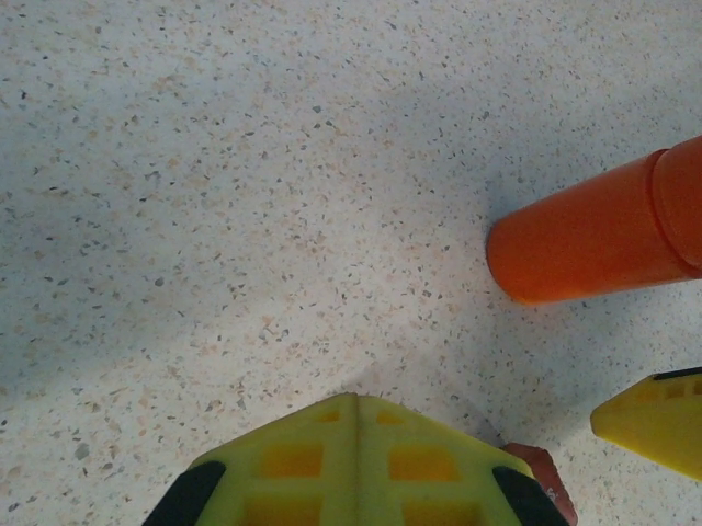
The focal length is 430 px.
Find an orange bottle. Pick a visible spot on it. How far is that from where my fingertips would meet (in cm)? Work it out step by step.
Where the fingertips would meet: at (356, 419), depth ≈ 9.3 cm
Orange bottle: at (620, 230), depth ≈ 16.4 cm
Forward = object depth - fingertip depth = 16.4 - 9.3 = 7.1 cm
Right of the fingertips ≈ 10.3 cm
Down from the fingertips ≈ -4.7 cm
Distance = √(forward² + right² + down²) = √(7.1² + 10.3² + (-4.7)²) = 13.4 cm
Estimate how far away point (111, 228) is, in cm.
16.2
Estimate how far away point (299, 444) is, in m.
0.070
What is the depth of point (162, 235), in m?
0.169
